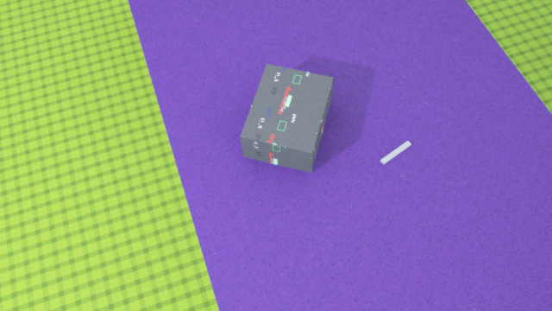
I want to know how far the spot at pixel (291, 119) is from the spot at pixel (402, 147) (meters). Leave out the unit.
0.193
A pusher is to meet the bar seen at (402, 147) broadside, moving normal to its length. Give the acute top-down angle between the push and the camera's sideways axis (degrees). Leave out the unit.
56
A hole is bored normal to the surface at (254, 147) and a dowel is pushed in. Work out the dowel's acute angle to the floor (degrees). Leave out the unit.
0
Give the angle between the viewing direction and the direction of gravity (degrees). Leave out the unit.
29
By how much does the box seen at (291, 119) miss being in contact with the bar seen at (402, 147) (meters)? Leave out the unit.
0.103
